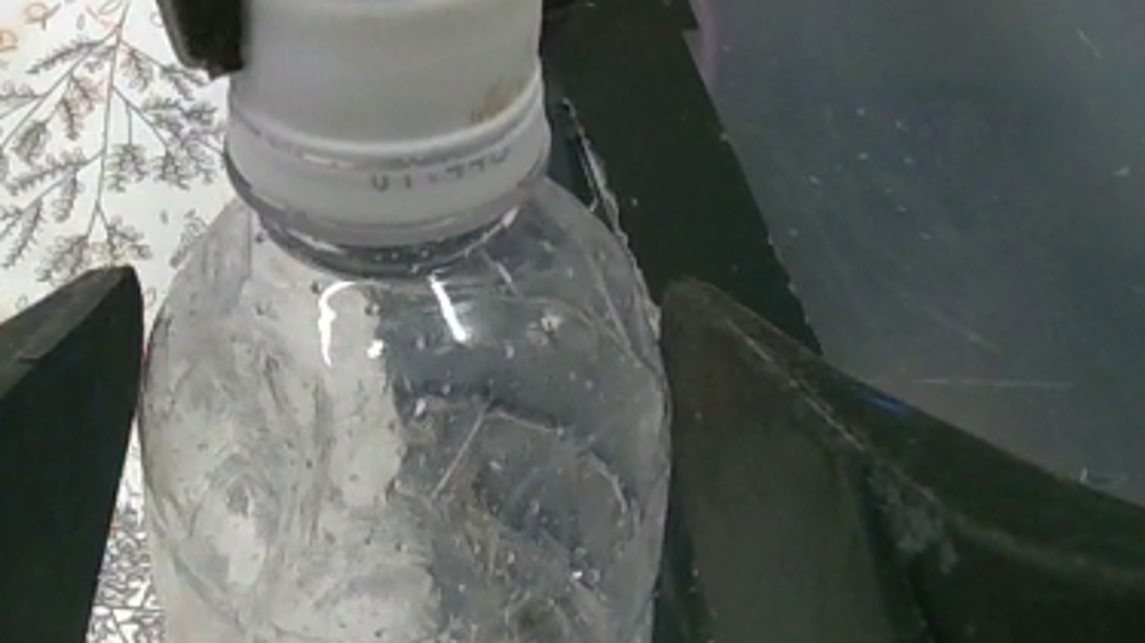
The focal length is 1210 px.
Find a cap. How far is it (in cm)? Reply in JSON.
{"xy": [390, 84], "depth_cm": 10.2}
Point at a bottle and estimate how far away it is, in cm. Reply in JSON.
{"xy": [405, 390], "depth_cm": 11.4}
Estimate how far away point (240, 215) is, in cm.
12.3
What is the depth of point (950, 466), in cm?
8.7
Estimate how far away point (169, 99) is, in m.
0.406
